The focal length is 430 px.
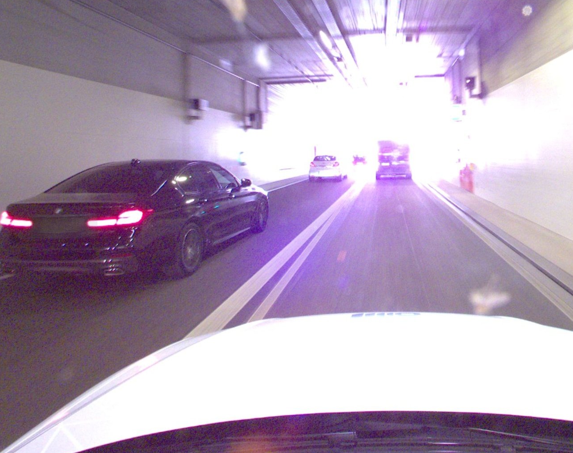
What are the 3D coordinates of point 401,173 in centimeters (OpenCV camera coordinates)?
(604, -269, 2196)

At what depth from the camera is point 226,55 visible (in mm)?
15161

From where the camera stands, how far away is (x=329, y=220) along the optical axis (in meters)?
9.81

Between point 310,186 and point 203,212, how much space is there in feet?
44.6

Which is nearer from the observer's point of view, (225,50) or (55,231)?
(55,231)

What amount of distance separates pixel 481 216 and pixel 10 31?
927 centimetres

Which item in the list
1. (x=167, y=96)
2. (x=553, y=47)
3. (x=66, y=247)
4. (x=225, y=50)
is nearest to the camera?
(x=66, y=247)

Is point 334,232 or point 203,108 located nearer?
point 334,232

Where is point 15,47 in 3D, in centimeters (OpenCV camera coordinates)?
(-438, -298, 784)

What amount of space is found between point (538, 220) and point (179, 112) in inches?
401

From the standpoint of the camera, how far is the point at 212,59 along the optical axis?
1515cm

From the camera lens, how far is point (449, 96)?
57.0ft

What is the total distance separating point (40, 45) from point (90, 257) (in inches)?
227

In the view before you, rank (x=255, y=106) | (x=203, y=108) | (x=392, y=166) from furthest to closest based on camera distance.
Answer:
1. (x=392, y=166)
2. (x=255, y=106)
3. (x=203, y=108)

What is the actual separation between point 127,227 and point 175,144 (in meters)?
8.88

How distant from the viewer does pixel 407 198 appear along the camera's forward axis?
13104 millimetres

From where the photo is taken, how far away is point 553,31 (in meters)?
6.07

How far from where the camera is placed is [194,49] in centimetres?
1388

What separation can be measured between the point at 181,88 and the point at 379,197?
685cm

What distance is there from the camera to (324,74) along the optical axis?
19.1 meters

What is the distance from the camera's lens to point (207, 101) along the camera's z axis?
14.9m

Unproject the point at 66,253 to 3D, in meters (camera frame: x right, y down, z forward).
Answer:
(-1.91, 0.19, 4.51)

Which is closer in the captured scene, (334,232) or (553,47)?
(553,47)
